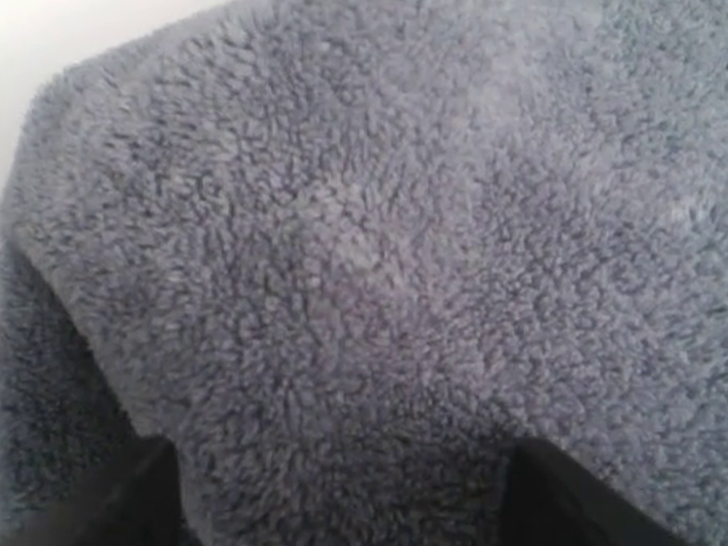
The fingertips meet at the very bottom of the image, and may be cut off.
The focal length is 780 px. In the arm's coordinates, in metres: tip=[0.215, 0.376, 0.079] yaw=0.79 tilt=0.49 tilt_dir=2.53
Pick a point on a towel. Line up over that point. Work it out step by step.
Towel: pixel (371, 224)
Where the gripper would land: (345, 528)
Gap right in the picture ~ 0.003 m
Gap up in the picture ~ 0.051 m
Picture right, in the arm's axes = (cos(yaw), sin(yaw)) = (cos(0.79), sin(0.79)) = (0.704, 0.710)
Picture up, in the arm's axes = (-sin(yaw), cos(yaw)) = (-0.710, 0.704)
Move = gap right * picture right + gap up * picture up = 0.003 * (0.704, 0.710) + 0.051 * (-0.710, 0.704) = (-0.034, 0.038) m
Target = tip + move = (0.215, 0.376) + (-0.034, 0.038) = (0.181, 0.414) m
Distance to move = sqrt((-0.034)**2 + 0.038**2) = 0.051 m
Lined up before moving (within 0.02 m)? 0.051 >= 0.02, so no
